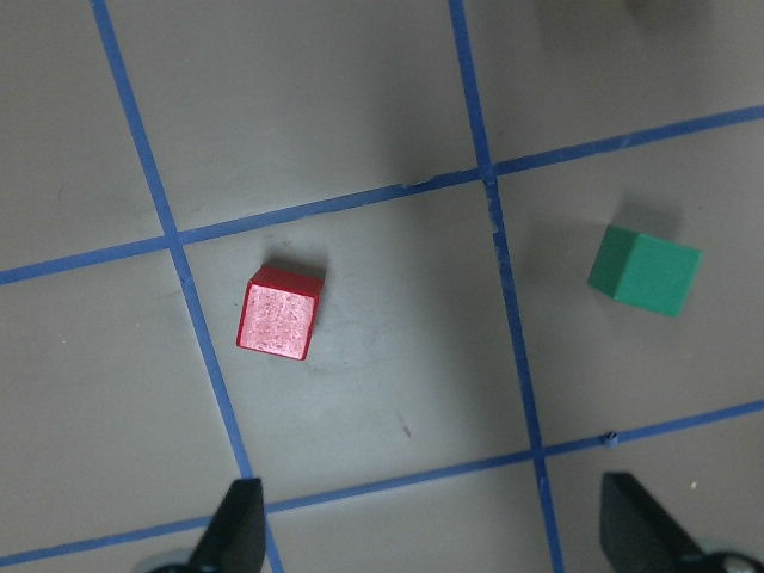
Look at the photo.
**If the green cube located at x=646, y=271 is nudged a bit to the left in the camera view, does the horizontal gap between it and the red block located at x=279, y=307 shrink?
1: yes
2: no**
1

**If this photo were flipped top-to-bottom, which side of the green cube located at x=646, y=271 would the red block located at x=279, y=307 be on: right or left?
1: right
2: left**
2

